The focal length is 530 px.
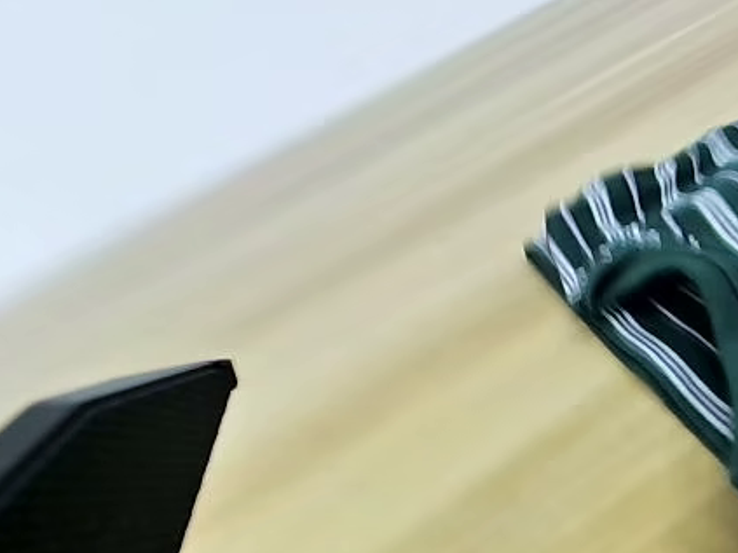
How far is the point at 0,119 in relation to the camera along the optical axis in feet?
1.82

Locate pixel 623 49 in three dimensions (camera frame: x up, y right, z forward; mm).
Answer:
(202, 228, 476)

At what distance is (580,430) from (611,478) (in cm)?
2.4

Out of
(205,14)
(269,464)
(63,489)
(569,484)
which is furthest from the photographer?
(205,14)

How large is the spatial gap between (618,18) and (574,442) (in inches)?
19.76

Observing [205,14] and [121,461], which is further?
[205,14]

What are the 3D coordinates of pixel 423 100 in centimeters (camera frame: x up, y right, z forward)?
(17.9, 5.8, 57.3)

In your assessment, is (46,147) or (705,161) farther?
(46,147)

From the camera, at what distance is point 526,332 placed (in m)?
0.24

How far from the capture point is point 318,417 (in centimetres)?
26.0

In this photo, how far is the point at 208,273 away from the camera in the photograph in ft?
1.52

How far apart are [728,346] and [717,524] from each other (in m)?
0.06

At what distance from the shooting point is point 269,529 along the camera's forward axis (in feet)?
0.72

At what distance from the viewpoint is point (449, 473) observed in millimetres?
203

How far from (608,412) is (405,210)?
24.9cm

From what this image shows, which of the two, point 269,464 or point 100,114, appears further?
point 100,114

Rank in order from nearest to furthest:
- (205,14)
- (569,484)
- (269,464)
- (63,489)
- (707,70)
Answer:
(63,489), (569,484), (269,464), (707,70), (205,14)

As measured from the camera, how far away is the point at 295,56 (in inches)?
23.39

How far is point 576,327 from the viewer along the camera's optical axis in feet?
0.77

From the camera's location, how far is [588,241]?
26.9 cm

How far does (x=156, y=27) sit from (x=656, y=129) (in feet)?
1.50

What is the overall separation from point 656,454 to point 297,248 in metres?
0.32

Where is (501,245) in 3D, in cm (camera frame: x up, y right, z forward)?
(1.9, 8.1, 31.8)
